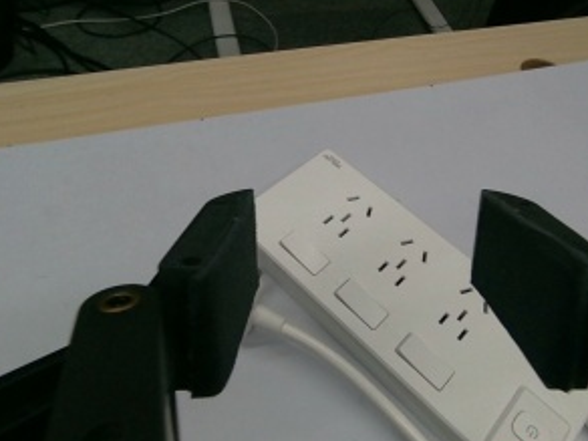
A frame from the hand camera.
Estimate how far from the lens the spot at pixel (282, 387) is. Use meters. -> Roughly 0.236 m.
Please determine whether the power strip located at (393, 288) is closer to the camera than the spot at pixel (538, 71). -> Yes.
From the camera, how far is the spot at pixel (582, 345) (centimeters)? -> Roughly 7.2 cm.
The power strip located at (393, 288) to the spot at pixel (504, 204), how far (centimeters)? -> Roughly 15.3 cm.
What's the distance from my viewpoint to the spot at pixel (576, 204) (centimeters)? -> Roughly 30.7 cm.
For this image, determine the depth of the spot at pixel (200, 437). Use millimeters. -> Roughly 222 mm.
